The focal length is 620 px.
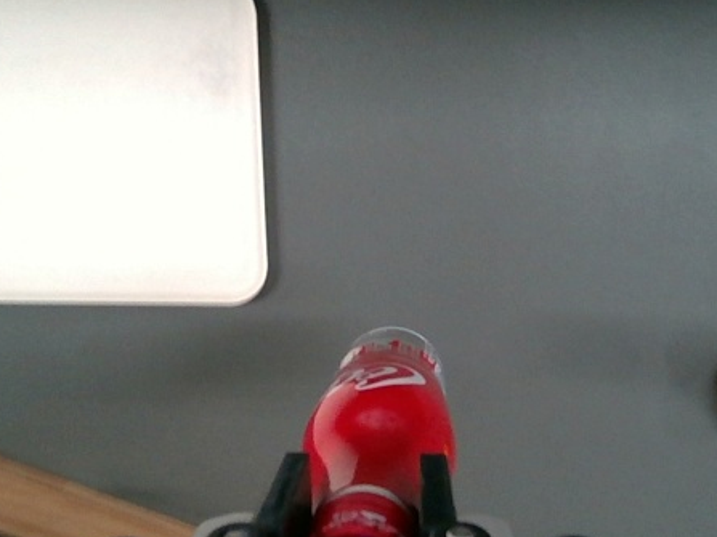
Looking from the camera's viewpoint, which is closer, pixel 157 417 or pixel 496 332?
pixel 496 332

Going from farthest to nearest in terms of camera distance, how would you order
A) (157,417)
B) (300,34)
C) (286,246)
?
1. (157,417)
2. (286,246)
3. (300,34)

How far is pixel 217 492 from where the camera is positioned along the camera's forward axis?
1.926ft

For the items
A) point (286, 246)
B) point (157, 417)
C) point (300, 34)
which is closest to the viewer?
point (300, 34)

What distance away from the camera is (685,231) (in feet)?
1.652

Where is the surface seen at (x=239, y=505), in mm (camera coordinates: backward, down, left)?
(-588, 225, 112)

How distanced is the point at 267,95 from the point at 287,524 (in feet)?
1.413

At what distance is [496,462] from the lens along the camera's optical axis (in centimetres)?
56.1

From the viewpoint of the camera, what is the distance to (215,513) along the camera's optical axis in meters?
0.592

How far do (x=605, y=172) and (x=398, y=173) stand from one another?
17.0 centimetres

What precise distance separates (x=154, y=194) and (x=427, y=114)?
0.237 metres

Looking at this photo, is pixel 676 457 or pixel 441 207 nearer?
pixel 441 207

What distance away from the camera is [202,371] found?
561 millimetres

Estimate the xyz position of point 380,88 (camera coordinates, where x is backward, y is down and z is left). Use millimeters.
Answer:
(-498, -144, -19)

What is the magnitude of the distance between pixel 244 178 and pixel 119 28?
152 millimetres

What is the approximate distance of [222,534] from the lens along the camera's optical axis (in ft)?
0.360

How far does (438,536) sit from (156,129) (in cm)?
47.6

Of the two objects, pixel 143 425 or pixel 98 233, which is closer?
pixel 98 233

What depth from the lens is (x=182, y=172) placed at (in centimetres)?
52.4

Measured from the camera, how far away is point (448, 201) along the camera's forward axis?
1.683 feet

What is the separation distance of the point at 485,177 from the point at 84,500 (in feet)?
1.531

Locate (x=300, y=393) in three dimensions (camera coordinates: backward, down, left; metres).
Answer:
(-0.559, 0.113, 0.051)

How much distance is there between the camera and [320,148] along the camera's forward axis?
1.679 ft
